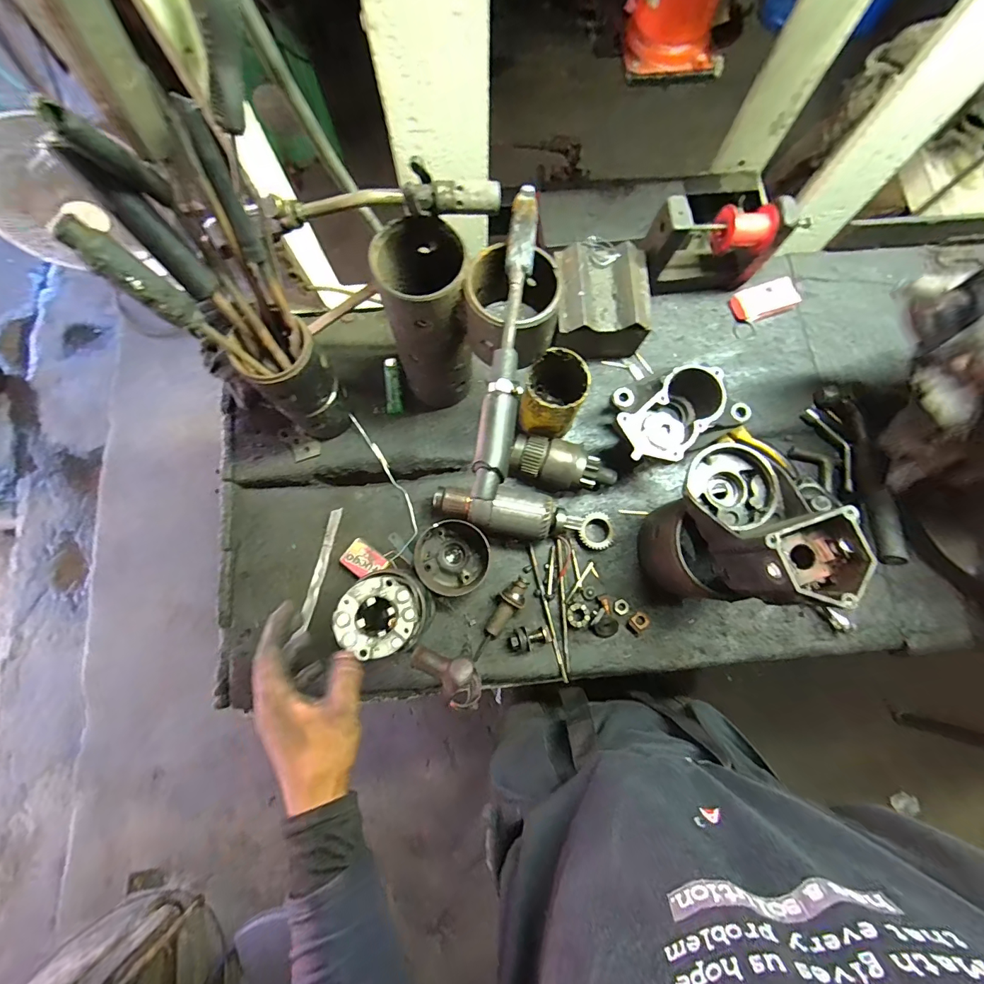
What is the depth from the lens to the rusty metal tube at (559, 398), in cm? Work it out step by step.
Edges: (569, 349), (538, 436)
Real span across the line of sight ≈ 11.4 cm
Span in the image = √((569 - 538)² + (436 - 349)²) = 92 px
Focal length ≈ 430 px
Depth = focal length · real span / span in the image = 430 · 11.4 / 92 = 53.3 cm
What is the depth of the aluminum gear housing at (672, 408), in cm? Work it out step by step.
Edges: (617, 431), (724, 374)
Real span across the line of sight ≈ 15.6 cm
Span in the image = √((724 - 617)² + (431 - 374)²) = 121 px
Depth = focal length · real span / span in the image = 430 · 15.6 / 121 = 55.4 cm
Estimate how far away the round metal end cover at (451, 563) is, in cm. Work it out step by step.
Edges: (451, 519), (451, 598)
Real span across the line of sight ≈ 10.0 cm
Span in the image = 598 - 519 = 79 px
Depth = focal length · real span / span in the image = 430 · 10.0 / 79 = 54.4 cm
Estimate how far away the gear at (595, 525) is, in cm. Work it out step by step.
Edges: (595, 512), (595, 551)
Real span across the line of sight ≈ 5.1 cm
Span in the image = 551 - 512 = 39 px
Depth = focal length · real span / span in the image = 430 · 5.1 / 39 = 56.2 cm
